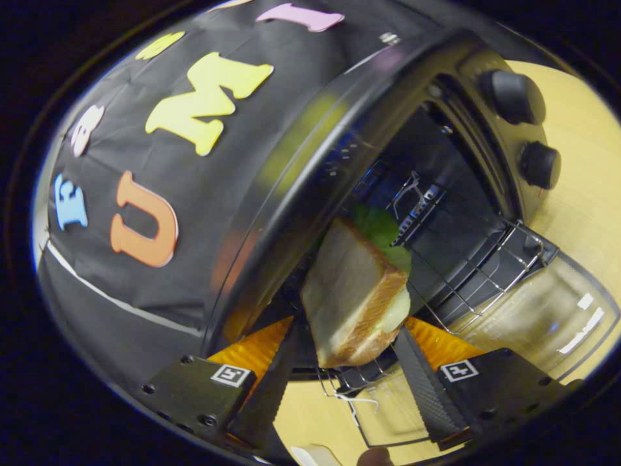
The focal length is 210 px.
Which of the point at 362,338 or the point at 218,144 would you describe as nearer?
the point at 362,338

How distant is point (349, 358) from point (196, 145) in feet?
2.064

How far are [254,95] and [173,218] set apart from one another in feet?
1.519

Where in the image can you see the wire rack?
[474, 272]

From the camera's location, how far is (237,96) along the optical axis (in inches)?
17.11

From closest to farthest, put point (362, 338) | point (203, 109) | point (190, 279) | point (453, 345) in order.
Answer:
1. point (453, 345)
2. point (362, 338)
3. point (203, 109)
4. point (190, 279)

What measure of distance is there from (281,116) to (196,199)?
0.347m

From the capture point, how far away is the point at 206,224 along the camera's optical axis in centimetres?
55.3

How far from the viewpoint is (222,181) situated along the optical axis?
523 mm

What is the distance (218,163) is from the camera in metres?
0.504

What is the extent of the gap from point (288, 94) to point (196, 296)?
77.0 centimetres

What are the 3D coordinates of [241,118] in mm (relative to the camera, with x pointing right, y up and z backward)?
(-205, 355, -467)

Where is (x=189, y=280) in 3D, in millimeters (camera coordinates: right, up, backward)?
(-409, -174, -590)

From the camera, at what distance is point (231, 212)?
557 millimetres

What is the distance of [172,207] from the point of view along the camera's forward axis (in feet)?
1.686

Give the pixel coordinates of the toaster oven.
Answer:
(442, 194)

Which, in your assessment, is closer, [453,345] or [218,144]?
[453,345]

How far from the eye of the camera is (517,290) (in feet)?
0.319

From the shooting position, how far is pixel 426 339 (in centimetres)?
8.6

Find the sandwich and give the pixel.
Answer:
(354, 294)
